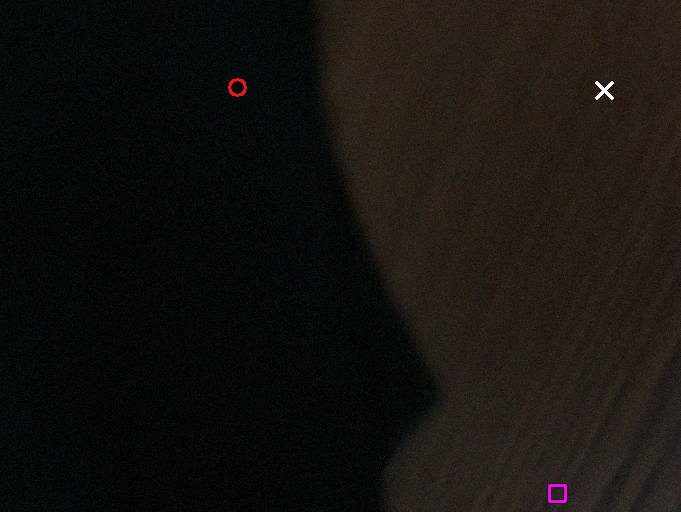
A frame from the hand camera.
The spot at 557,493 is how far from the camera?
9.3 inches
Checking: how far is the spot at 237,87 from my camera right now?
9.3 inches
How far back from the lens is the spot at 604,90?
9.5 inches
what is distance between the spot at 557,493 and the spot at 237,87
5.1 inches
